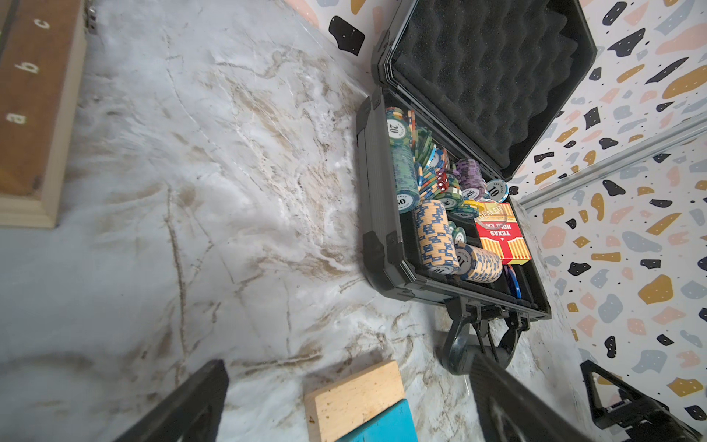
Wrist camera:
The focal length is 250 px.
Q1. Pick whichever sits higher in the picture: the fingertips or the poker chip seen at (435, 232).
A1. the poker chip seen at (435, 232)

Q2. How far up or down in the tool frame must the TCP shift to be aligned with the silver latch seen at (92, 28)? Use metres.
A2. 0.122 up

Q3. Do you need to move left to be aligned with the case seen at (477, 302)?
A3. no

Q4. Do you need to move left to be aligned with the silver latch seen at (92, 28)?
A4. yes

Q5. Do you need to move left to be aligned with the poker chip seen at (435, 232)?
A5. no

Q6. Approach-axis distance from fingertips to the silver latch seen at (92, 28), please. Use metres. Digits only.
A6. 0.119

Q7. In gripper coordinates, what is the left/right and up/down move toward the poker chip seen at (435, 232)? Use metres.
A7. 0.086 right and 0.025 down

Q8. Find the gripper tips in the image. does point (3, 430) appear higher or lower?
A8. lower

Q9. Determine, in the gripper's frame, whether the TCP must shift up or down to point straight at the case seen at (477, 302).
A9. down

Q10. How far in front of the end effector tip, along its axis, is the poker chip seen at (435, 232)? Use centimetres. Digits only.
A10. 15.6

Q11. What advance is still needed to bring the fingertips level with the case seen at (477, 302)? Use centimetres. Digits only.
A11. 12.4

